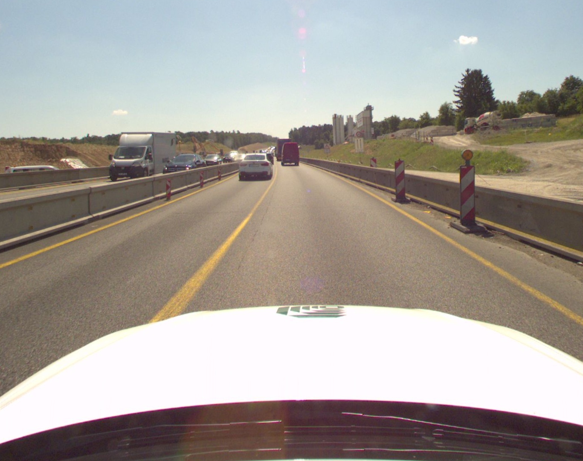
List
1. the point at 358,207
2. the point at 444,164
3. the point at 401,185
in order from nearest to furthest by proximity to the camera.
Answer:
the point at 358,207 → the point at 401,185 → the point at 444,164

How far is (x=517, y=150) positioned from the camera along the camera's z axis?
112ft

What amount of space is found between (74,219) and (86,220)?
366 mm

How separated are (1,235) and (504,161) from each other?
29594 mm

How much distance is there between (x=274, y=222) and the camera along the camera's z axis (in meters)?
9.20

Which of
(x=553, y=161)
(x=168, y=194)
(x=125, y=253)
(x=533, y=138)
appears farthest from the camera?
(x=533, y=138)

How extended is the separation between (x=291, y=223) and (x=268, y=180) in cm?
1409

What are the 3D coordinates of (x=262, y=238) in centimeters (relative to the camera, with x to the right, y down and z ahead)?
(-51, 12, 752)

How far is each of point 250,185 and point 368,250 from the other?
44.7 feet

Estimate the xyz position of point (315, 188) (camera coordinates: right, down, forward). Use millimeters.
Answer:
(1022, -1730, 17097)

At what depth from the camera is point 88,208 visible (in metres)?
9.59

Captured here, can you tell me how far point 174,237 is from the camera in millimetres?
7860

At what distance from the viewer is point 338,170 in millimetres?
27314

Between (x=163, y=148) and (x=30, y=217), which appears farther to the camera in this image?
(x=163, y=148)

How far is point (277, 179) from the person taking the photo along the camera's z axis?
23765 millimetres

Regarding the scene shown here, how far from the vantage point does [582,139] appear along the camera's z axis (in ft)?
117

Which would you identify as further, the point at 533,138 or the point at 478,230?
the point at 533,138

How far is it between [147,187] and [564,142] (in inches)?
1436

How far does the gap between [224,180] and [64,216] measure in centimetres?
1467

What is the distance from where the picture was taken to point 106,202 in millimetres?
10389

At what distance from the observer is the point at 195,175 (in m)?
19.2

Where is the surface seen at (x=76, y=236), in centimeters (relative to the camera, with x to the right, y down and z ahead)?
(-412, 7, 826)
